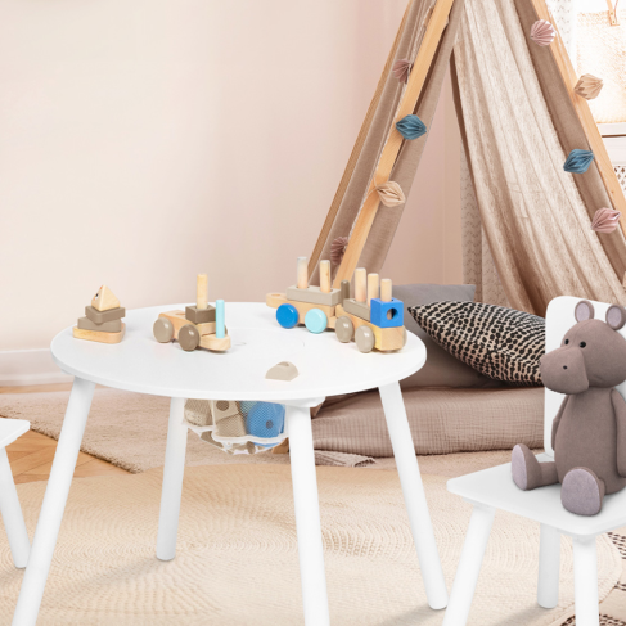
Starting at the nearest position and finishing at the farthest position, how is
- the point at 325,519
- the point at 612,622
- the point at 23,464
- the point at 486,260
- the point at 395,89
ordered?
1. the point at 612,622
2. the point at 325,519
3. the point at 23,464
4. the point at 395,89
5. the point at 486,260

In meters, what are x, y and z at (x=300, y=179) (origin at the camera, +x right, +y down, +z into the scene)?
(-0.05, -0.52, 3.85)

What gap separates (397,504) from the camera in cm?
221

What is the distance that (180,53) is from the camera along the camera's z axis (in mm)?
3619

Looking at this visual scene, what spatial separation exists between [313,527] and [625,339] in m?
0.55

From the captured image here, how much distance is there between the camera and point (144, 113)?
360cm

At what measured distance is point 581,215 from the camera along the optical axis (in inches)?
113

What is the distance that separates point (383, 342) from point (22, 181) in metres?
2.28

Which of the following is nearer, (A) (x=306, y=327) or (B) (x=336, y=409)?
(A) (x=306, y=327)

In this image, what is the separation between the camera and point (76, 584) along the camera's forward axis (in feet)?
5.87

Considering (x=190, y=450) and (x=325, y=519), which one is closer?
(x=325, y=519)

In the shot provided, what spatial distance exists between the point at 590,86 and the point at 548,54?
155 mm

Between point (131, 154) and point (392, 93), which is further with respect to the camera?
point (131, 154)

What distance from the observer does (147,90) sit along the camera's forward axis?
359cm

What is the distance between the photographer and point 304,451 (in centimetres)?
138

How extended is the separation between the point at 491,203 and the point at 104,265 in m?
1.43

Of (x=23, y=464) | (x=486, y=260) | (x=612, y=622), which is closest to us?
(x=612, y=622)

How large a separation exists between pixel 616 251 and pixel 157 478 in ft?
4.49

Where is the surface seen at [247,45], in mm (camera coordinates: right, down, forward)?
(-247, -1010, 3711)

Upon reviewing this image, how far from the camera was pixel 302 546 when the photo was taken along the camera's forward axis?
4.49 ft

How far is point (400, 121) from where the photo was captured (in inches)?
102

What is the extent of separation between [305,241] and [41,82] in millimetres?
1158

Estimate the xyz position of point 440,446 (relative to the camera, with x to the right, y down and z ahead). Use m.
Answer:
(0.33, 0.35, 2.63)
